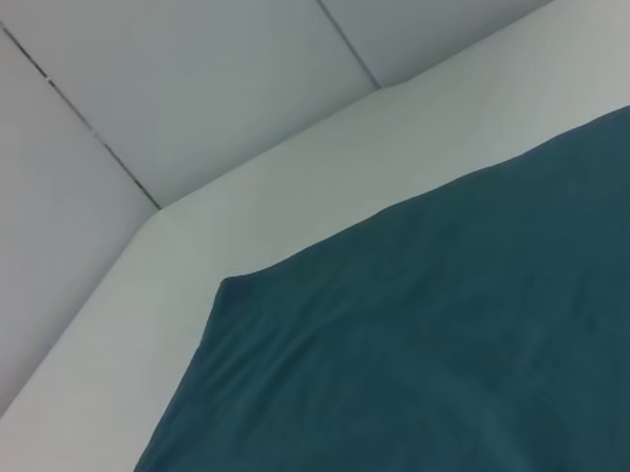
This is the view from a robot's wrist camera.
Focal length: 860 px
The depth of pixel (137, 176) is 1168 mm.
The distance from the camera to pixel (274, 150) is 1051 mm.
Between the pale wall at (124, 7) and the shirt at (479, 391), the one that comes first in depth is the shirt.
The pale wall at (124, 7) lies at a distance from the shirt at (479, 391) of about 724 mm.
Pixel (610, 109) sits 597 mm from the camera.
